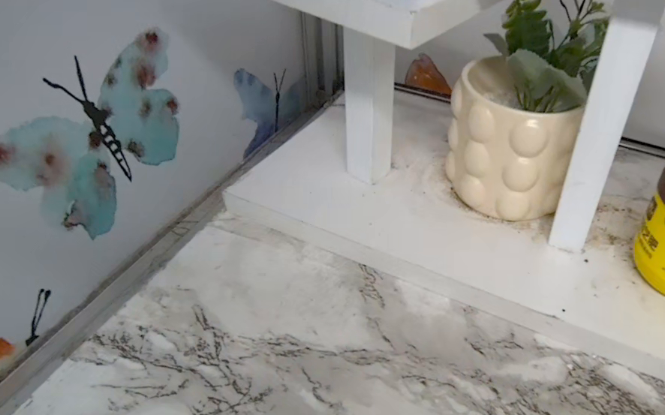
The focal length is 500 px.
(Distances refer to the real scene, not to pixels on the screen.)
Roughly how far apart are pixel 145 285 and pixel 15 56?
0.137 meters

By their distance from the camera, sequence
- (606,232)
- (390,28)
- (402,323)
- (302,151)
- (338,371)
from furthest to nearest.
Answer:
(302,151), (606,232), (402,323), (338,371), (390,28)

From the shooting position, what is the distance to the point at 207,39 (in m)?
0.460

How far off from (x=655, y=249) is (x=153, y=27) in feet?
1.236

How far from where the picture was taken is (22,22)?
0.342 metres

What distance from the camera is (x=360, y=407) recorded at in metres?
0.265

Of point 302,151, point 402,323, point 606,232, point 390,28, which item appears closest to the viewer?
point 390,28

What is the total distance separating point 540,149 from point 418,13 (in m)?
0.127

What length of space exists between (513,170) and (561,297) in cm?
8.5

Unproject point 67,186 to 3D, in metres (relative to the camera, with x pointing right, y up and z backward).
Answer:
(-0.165, 0.010, -0.383)

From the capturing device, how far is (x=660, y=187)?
27.4 cm

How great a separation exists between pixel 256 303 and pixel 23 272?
15.0 cm

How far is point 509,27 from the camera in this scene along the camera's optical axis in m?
0.358

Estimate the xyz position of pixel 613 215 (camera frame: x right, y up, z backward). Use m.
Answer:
(0.215, -0.004, -0.349)

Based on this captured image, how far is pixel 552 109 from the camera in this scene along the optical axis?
324 millimetres

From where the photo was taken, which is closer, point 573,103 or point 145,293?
point 573,103

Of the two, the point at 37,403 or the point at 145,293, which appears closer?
the point at 37,403

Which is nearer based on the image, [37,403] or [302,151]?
[37,403]

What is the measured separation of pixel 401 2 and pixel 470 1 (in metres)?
0.053

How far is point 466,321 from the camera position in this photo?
0.988 feet

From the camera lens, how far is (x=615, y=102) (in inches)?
10.18

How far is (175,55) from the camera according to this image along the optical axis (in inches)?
17.20

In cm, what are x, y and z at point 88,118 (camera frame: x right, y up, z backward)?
(-15.2, 5.2, -38.6)
